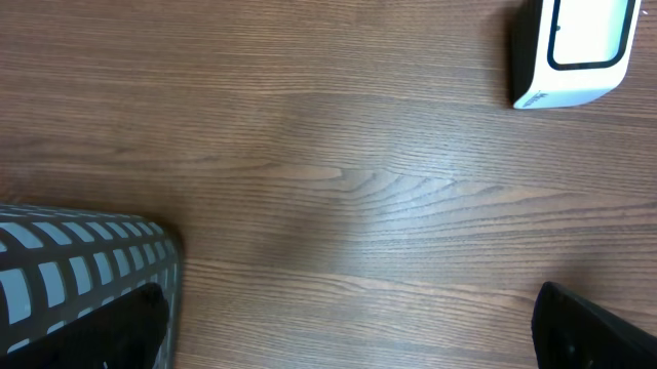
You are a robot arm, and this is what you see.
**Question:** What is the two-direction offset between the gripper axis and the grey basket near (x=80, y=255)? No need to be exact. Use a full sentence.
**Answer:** Aligning the claw with the grey basket near (x=80, y=255) in the tool frame takes 15 cm left and 6 cm down.

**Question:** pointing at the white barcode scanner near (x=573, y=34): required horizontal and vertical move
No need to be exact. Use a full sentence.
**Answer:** In its own frame, the gripper should go toward the white barcode scanner near (x=573, y=34) by 23 cm right and 6 cm up.

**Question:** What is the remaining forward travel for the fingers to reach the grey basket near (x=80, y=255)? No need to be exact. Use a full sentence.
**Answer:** Projected onto the approach axis, the distance from the fingertips to the grey basket near (x=80, y=255) comes to 9 cm.

